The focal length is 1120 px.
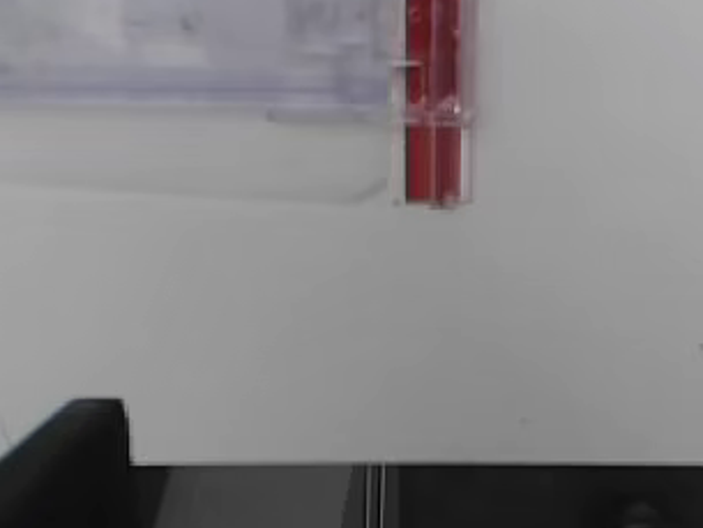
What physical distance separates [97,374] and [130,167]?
4.3 cm

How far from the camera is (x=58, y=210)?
210mm

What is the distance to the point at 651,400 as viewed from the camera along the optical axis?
22.3 centimetres

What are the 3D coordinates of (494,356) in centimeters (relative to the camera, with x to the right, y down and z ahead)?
(2.8, 1.8, 22.0)

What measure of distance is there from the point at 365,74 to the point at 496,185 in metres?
0.03

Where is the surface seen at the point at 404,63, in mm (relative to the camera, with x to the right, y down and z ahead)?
(9, -35, 196)

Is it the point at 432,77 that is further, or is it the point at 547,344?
the point at 547,344

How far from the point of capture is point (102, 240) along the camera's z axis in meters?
0.21

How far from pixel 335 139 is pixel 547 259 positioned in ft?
0.15

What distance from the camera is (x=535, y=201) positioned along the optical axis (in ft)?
0.68

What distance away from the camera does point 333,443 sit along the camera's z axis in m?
0.23

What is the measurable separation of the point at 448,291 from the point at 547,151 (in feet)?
0.11

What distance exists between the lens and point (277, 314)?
21.7 centimetres

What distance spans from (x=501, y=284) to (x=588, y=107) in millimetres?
38

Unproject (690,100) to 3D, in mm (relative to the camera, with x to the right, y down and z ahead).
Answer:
(61, -29, 198)

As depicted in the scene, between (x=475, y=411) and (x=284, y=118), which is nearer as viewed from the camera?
(x=284, y=118)

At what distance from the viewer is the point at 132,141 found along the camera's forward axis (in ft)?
0.67

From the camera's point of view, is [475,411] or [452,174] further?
[475,411]

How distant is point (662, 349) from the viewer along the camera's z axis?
21.8 centimetres

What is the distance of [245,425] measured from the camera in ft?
0.75
